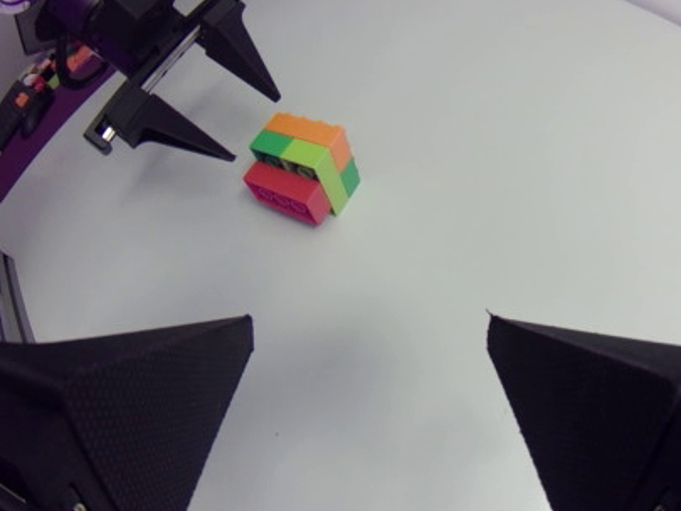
From the camera, how far is the spot at pixel column 165, row 180? Answer: 37.6 centimetres.
Give an estimate of the distance between the spot at pixel column 456, row 456 and the spot at pixel column 389, row 173. Answer: 22.1 centimetres.
Estimate depth: the spot at pixel column 517, row 68. Answer: 33.4 centimetres.
I want to know how far the spot at pixel column 446, row 31 is from the camera. Answer: 38.6 centimetres.
